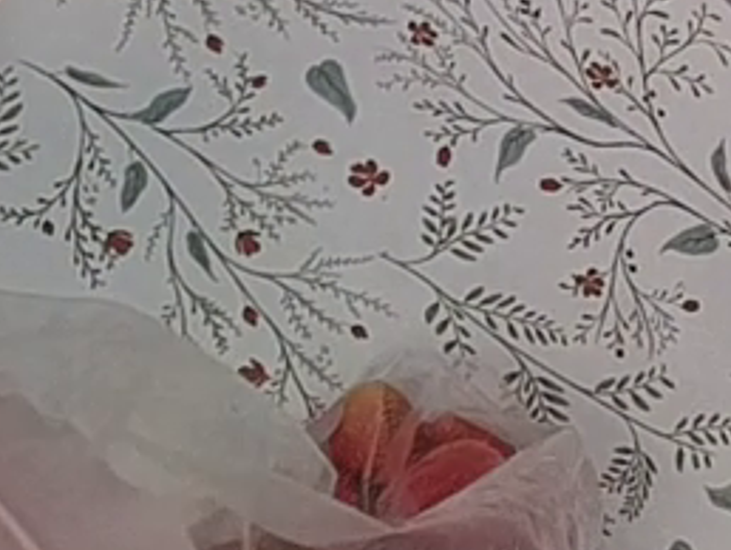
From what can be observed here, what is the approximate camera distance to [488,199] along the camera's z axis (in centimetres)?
42.2

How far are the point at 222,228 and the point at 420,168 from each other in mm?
91

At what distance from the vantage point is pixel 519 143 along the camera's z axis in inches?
17.09

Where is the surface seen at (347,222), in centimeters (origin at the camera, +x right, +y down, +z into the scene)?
(-0.8, -2.2, 40.7)

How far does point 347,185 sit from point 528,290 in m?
0.090

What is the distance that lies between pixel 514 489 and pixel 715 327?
13.8 cm

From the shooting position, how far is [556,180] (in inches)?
16.99

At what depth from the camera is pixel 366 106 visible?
1.399ft

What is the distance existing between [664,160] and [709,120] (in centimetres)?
3.9

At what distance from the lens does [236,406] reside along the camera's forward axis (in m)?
0.373

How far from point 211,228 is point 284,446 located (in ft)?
0.312

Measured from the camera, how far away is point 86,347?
1.221ft

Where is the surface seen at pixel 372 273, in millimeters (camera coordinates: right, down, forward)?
(3, -1, 401)

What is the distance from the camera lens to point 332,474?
0.363 metres

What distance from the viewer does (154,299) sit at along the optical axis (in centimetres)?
38.1

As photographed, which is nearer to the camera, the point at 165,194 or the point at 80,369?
the point at 80,369

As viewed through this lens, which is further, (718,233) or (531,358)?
(718,233)

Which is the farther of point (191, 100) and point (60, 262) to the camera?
point (191, 100)

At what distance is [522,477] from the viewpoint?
355 mm

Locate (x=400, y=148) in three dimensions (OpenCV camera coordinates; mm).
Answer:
(16, -55, 422)

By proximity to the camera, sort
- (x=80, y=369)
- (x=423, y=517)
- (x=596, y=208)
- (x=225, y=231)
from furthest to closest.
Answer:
1. (x=596, y=208)
2. (x=225, y=231)
3. (x=80, y=369)
4. (x=423, y=517)

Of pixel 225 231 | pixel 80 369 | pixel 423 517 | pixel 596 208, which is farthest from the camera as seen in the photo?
pixel 596 208

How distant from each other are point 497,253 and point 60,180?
0.618 ft
